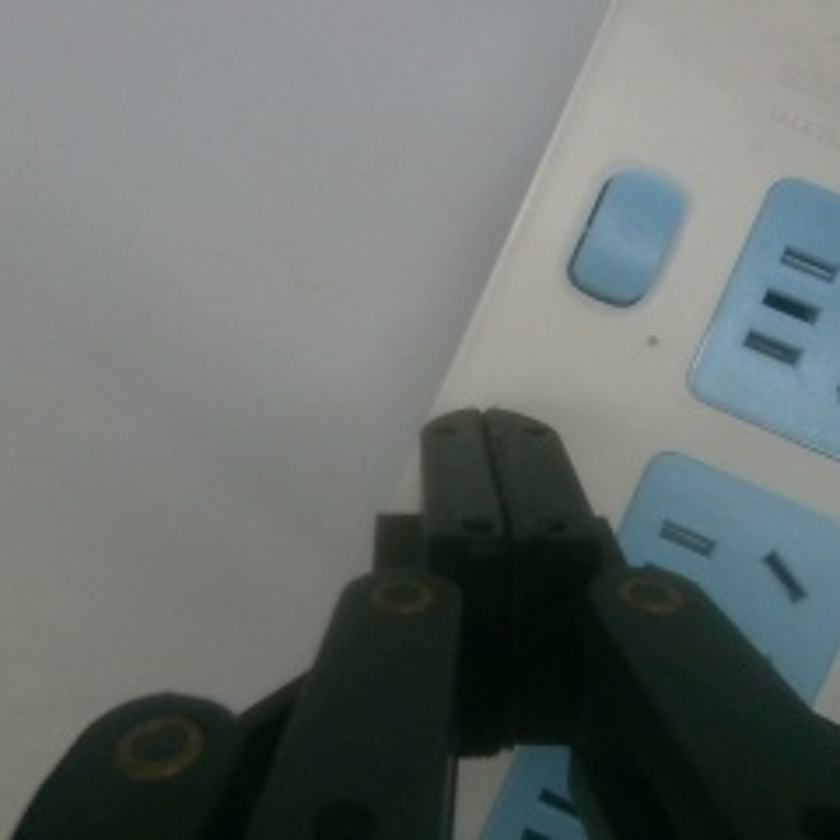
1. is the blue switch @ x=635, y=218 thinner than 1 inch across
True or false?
true
